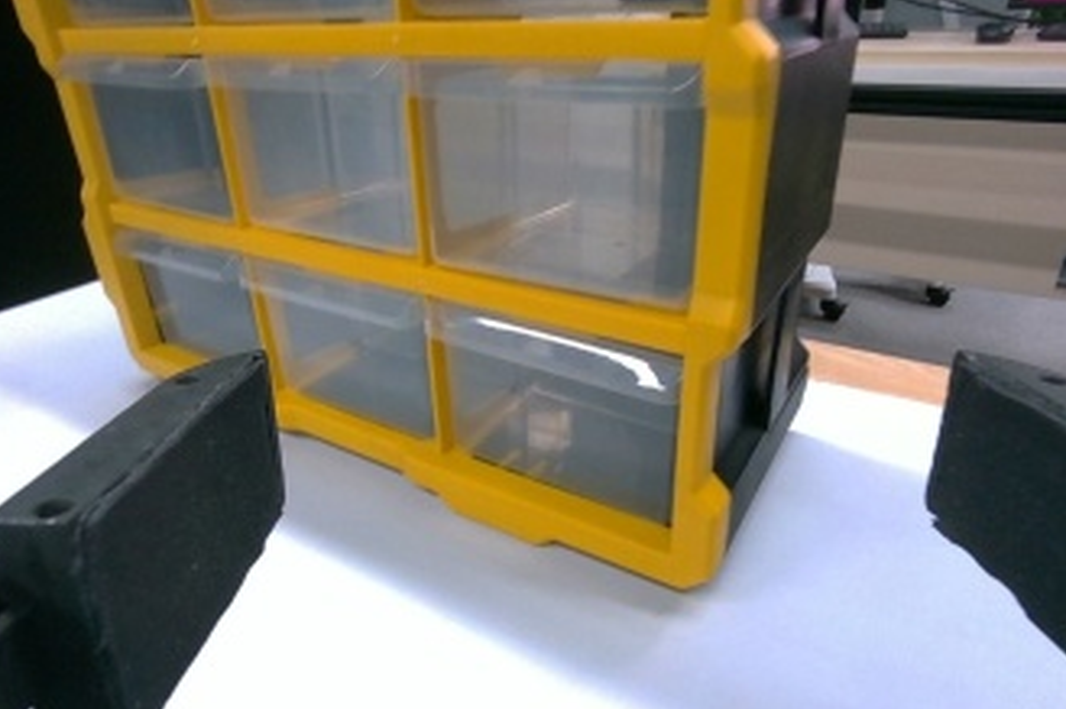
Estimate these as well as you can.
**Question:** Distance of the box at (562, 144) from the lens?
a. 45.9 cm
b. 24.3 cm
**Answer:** b. 24.3 cm

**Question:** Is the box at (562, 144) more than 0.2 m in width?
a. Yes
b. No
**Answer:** b. No

